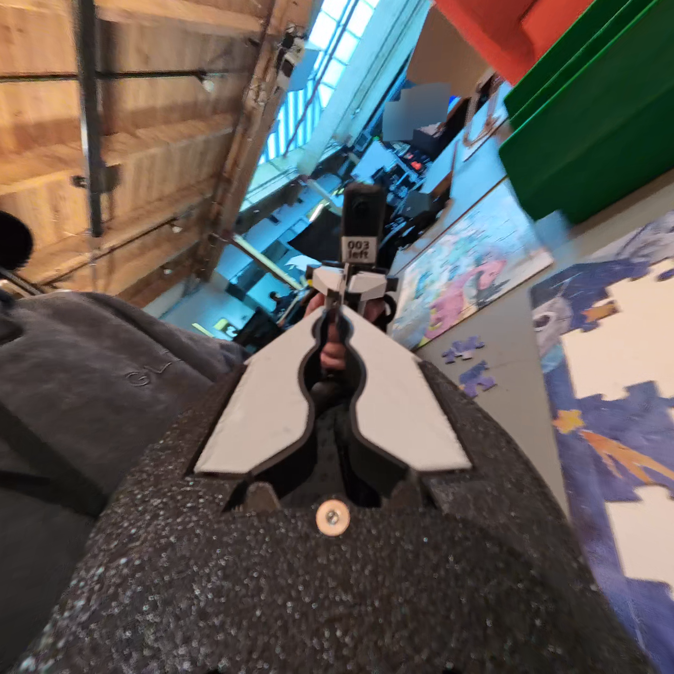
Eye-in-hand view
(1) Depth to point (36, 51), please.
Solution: The depth is 212.8 centimetres.
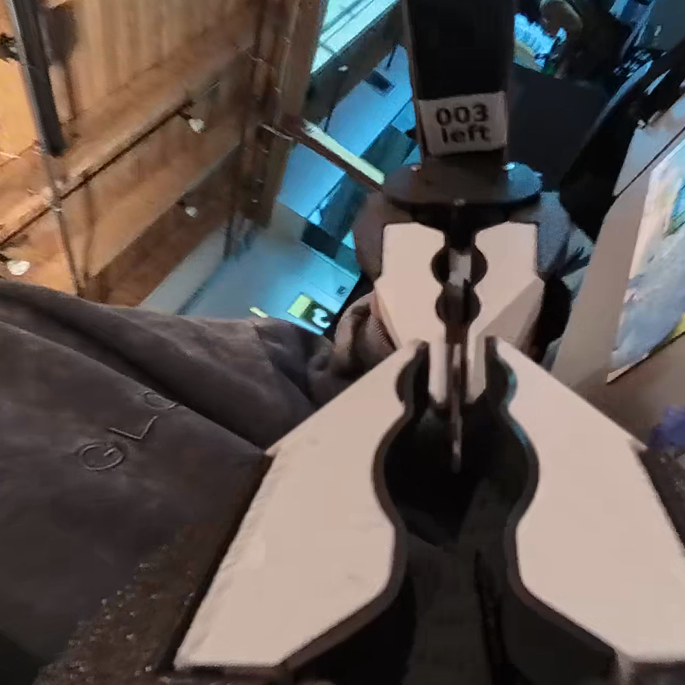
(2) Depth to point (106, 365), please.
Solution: The depth is 39.4 centimetres.
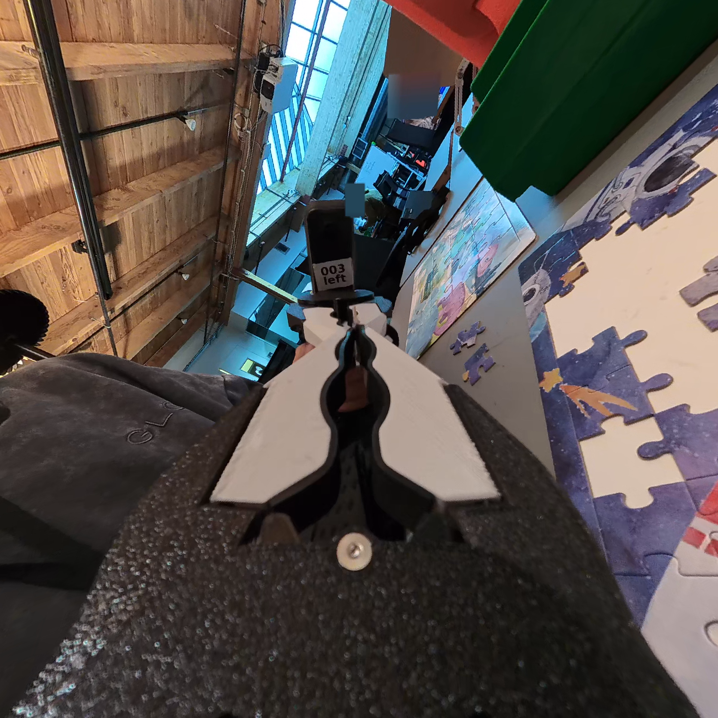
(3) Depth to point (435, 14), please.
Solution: The depth is 40.0 centimetres.
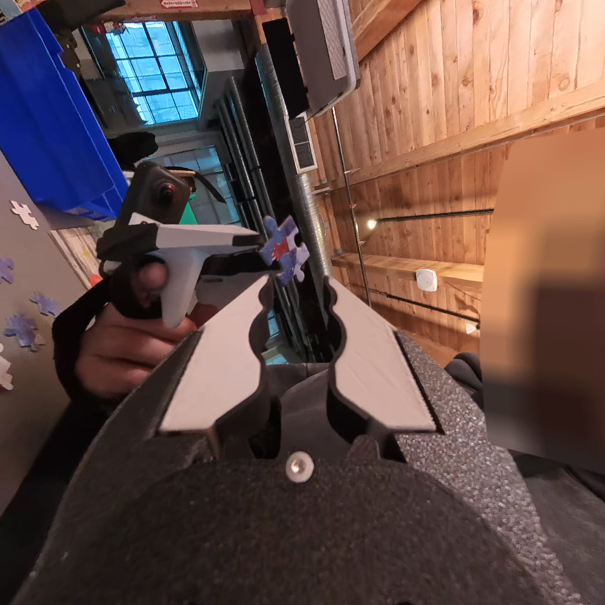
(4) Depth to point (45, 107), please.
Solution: The depth is 32.8 centimetres.
